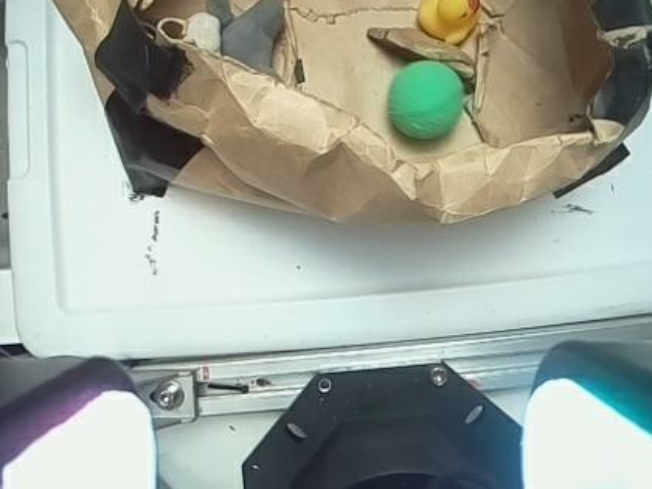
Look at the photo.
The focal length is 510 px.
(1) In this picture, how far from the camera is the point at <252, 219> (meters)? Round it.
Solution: 0.29 m.
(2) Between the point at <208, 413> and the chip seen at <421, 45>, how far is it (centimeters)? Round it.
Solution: 23 cm.
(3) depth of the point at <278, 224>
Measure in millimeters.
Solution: 288 mm.
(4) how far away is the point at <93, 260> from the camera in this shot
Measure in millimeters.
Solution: 290 mm.
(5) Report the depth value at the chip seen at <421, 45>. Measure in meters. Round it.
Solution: 0.27 m.
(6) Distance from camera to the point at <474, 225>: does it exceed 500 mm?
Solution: No.
